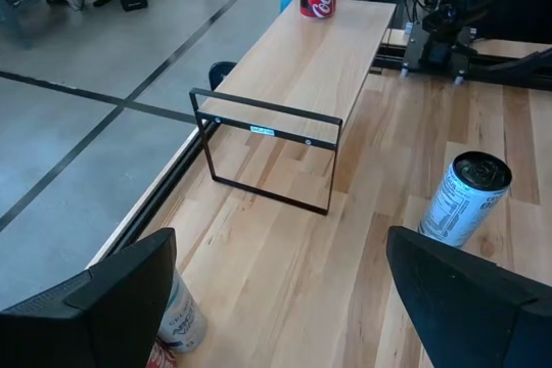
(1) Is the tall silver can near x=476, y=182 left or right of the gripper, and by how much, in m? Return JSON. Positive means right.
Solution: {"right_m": 0.212}
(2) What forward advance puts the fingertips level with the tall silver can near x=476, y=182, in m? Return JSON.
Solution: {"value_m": 0.213}
